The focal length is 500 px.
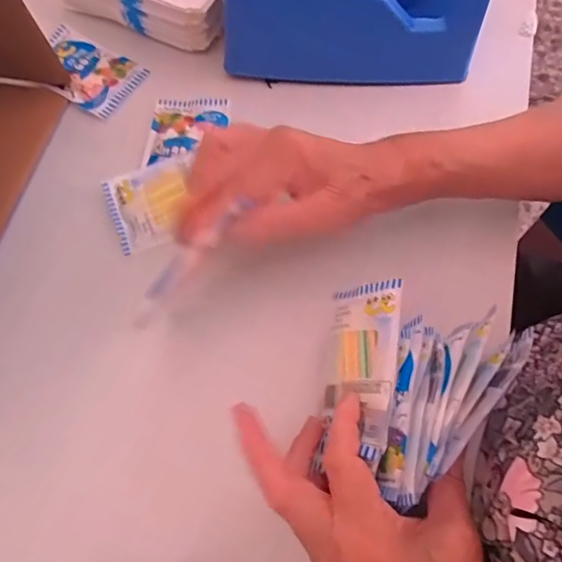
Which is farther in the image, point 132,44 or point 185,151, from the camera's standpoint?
point 132,44

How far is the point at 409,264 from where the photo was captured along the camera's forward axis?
39.9 cm

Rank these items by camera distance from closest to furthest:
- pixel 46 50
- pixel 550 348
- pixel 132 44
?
pixel 550 348
pixel 46 50
pixel 132 44

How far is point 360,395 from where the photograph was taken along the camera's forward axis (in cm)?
28.5

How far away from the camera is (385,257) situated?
0.404 m

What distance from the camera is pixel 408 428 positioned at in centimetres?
26.2

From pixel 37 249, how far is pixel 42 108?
164mm

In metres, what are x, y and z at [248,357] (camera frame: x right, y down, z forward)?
(-0.027, 0.063, 0.409)

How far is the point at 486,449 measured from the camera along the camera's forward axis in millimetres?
307

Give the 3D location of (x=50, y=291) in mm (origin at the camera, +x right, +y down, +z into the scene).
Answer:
(-180, 9, 388)

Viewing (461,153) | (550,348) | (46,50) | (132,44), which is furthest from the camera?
(132,44)

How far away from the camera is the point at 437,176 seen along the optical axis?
311 mm

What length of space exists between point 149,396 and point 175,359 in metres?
0.035

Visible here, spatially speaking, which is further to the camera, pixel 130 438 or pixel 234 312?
pixel 234 312

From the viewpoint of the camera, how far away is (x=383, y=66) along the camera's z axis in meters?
0.408

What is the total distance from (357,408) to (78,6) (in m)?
0.432

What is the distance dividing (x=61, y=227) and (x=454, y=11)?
1.131ft

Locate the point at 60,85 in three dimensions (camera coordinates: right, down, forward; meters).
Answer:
(-0.192, -0.170, 0.432)

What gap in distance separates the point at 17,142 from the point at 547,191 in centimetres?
45.0

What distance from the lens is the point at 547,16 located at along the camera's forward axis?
1.316 meters

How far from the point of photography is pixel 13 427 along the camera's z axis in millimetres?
342

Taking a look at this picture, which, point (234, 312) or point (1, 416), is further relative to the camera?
point (234, 312)

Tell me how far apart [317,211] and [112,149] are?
20.6 centimetres
